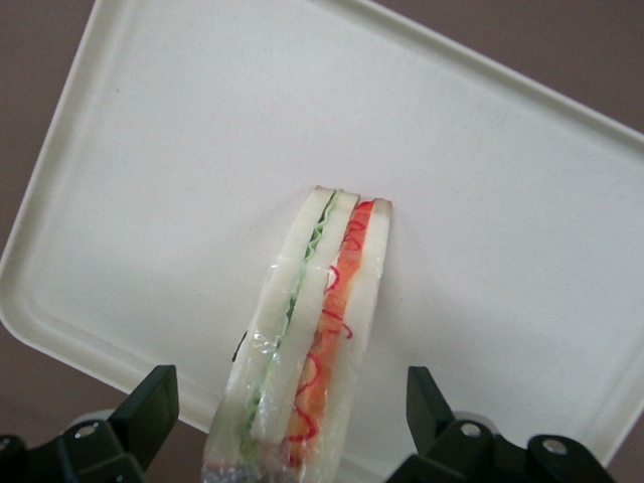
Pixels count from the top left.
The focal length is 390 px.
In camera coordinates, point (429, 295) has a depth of 232 mm.
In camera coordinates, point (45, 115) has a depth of 237 mm.
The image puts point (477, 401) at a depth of 237 mm.
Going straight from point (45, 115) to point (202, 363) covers 181 mm.
